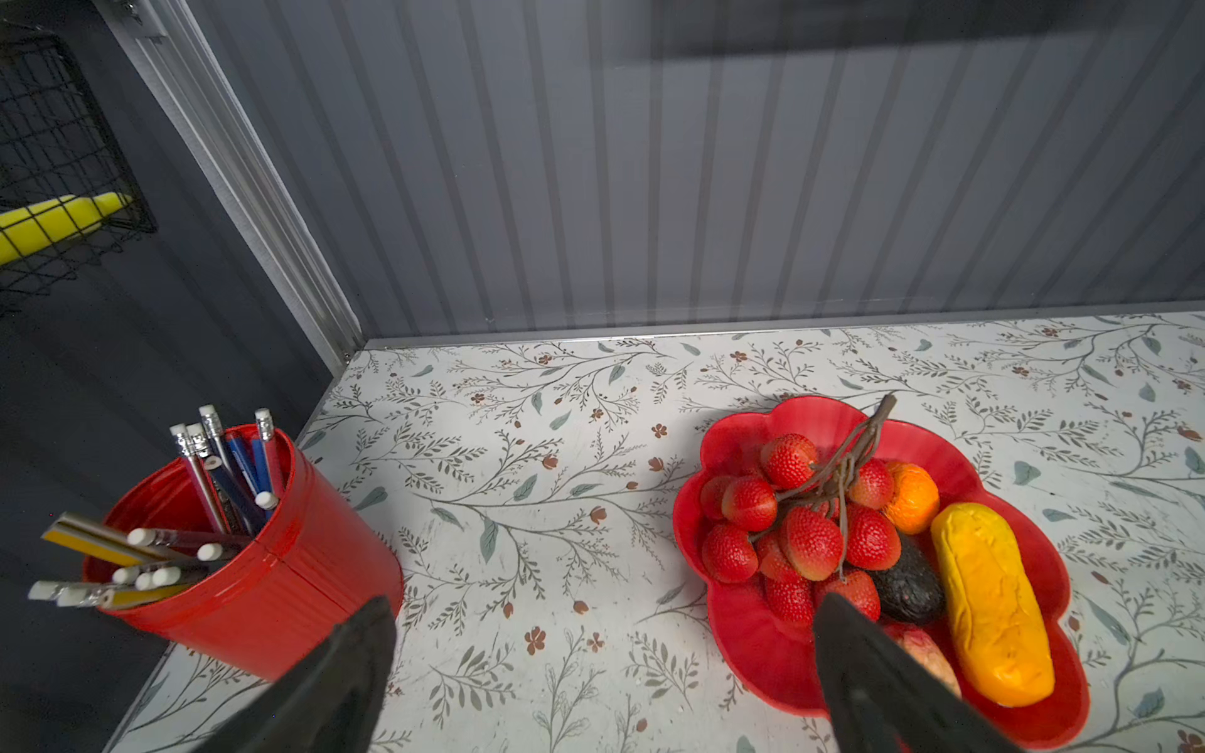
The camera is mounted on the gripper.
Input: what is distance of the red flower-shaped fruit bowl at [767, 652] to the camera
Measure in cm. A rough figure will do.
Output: 28 cm
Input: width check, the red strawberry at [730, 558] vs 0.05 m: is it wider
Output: No
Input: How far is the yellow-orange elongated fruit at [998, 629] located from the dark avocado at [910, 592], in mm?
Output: 43 mm
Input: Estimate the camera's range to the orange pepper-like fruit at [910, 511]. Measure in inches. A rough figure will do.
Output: 12 in
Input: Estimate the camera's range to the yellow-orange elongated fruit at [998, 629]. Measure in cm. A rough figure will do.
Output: 25 cm
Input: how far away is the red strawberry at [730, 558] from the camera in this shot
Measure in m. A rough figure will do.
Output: 0.29 m
